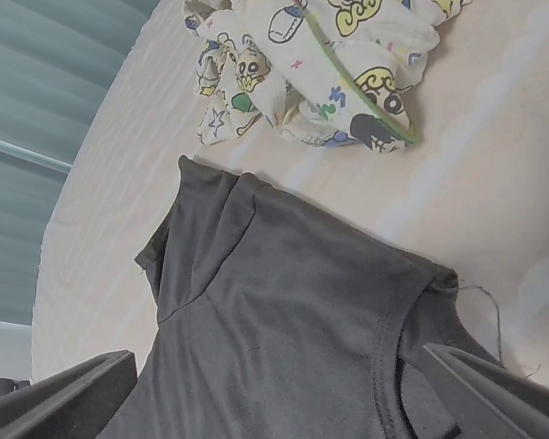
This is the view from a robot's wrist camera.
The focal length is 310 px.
Could you estimate how far the spot at <502, 58> is from the camera in centimeters? Answer in a sentence.
The spot at <502, 58> is at a depth of 13.4 cm.
Could you estimate how far the spot at <129, 141> is from the camera in centimeters? Answer in a sentence.
The spot at <129, 141> is at a depth of 54.9 cm.
Could you estimate how far the spot at <444, 224> is from the camera in centimeters? Answer in a sentence.
The spot at <444, 224> is at a depth of 14.3 cm.
Could you estimate how far the spot at <464, 2> is from the camera in centimeters? Answer in a sentence.
The spot at <464, 2> is at a depth of 15.0 cm.
Could you estimate how far the spot at <465, 329> is from the camera in centimeters? Answer in a sentence.
The spot at <465, 329> is at a depth of 11.9 cm.
Could you estimate how far the spot at <164, 16> is from the camera in centimeters? Answer in a sentence.
The spot at <164, 16> is at a depth of 69.0 cm.
Tell me the distance between the camera and the spot at <47, 242>. Measure in centimeters. Answer in a sentence.
Relative to the camera, the spot at <47, 242> sits at a depth of 109.0 cm.
